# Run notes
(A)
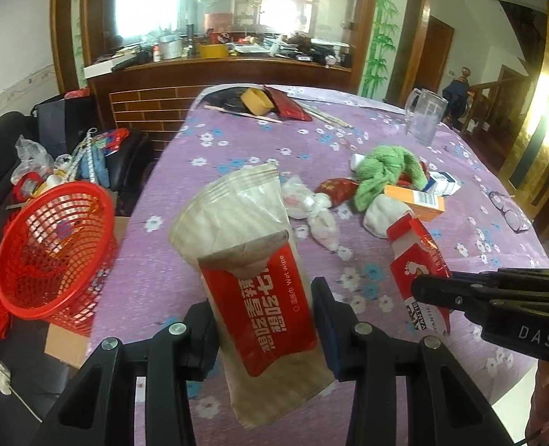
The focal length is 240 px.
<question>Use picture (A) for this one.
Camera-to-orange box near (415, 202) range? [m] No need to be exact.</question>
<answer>0.29 m</answer>
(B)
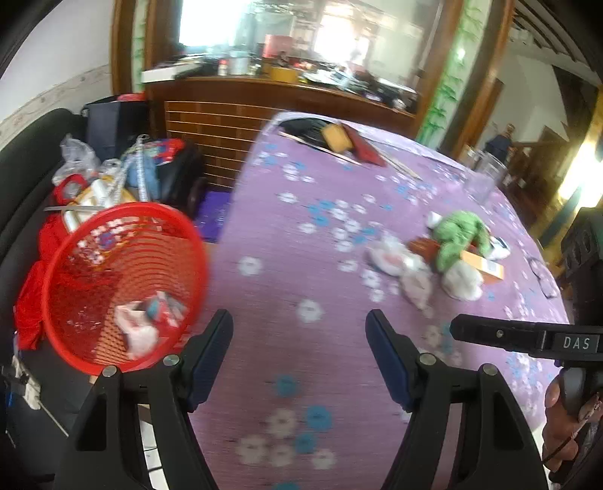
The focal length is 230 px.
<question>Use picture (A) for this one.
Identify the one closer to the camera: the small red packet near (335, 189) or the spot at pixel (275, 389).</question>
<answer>The spot at pixel (275, 389)</answer>
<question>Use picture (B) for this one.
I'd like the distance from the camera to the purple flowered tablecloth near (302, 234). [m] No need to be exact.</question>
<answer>0.30 m</answer>
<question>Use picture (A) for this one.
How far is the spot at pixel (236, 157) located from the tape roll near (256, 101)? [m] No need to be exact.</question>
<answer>0.19 m</answer>
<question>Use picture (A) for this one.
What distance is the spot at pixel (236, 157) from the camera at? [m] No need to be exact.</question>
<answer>0.38 m</answer>
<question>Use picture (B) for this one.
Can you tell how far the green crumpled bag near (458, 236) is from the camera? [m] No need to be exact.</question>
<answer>0.31 m</answer>
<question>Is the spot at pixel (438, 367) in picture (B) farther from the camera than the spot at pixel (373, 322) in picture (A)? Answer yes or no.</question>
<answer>No</answer>
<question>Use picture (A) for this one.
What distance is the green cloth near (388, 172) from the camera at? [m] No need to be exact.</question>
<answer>0.32 m</answer>
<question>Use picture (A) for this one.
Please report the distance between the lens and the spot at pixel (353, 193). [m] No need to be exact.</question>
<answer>0.32 m</answer>
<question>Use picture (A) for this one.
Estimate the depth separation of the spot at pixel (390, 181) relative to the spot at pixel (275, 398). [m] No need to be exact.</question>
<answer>0.23 m</answer>
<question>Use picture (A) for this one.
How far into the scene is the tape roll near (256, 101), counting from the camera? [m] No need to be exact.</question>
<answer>0.48 m</answer>
